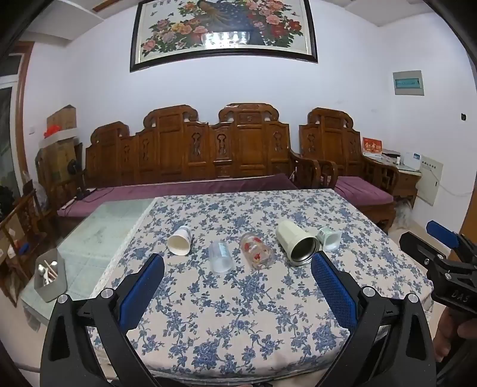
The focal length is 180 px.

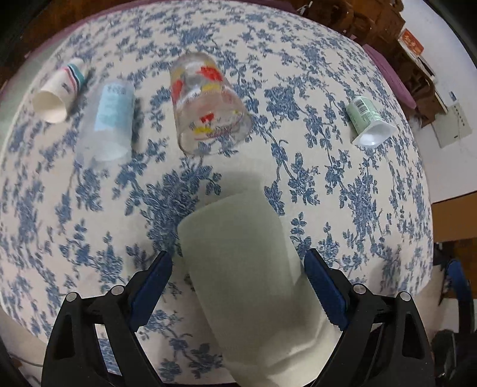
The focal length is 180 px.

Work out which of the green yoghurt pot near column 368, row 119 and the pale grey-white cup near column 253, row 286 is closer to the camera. pale grey-white cup
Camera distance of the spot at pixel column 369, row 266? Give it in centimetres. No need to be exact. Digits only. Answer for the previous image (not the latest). 41
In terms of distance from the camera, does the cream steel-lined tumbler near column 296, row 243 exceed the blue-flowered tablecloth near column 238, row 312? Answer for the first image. yes
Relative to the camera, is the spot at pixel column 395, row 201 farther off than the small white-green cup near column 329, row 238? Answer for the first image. yes
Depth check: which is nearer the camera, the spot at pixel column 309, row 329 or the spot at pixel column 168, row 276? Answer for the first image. spot at pixel column 309, row 329
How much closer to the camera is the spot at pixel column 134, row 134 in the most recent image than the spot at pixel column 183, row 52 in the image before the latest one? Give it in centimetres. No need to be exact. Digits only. 103
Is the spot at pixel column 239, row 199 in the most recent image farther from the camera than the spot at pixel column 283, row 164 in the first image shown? no
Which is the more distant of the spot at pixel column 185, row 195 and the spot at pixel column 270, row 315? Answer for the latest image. spot at pixel column 185, row 195
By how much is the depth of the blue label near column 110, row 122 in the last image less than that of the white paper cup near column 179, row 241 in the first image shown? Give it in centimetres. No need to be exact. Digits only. 38
